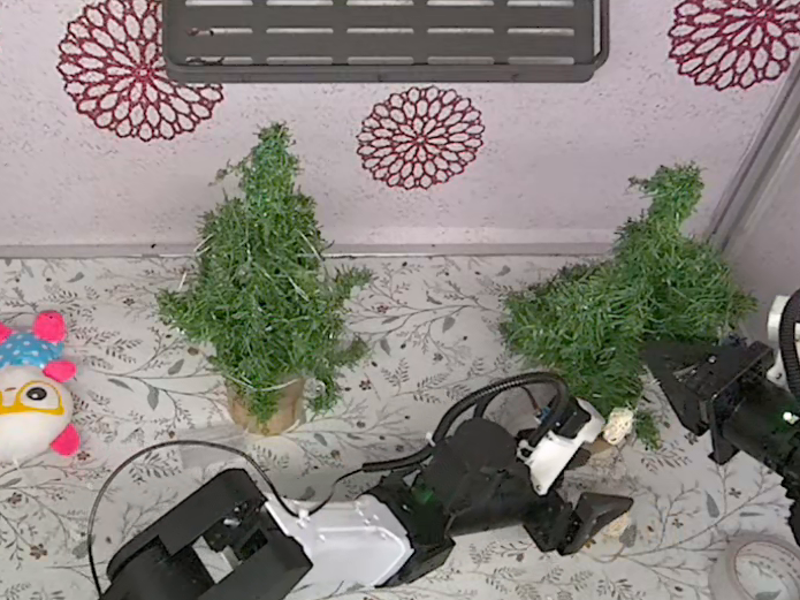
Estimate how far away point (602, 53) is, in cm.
92.7
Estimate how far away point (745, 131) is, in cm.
113.5
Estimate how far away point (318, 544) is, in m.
0.617
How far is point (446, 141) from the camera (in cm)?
115.4
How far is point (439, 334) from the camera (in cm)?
114.8
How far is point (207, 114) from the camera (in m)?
1.108
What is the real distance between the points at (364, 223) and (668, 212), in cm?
54.0
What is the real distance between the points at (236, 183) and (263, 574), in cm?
35.8
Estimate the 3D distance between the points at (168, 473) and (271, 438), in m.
0.130
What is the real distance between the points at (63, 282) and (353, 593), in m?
0.591
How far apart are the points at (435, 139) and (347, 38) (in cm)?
25.5
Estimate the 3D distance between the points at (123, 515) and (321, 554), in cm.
41.3
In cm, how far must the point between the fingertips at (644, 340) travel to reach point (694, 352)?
4.5
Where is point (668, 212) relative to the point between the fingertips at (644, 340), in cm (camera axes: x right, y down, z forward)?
3.1, -11.5, 2.1
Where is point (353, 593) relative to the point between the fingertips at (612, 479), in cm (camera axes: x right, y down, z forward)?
-25.7, 13.1, 5.2
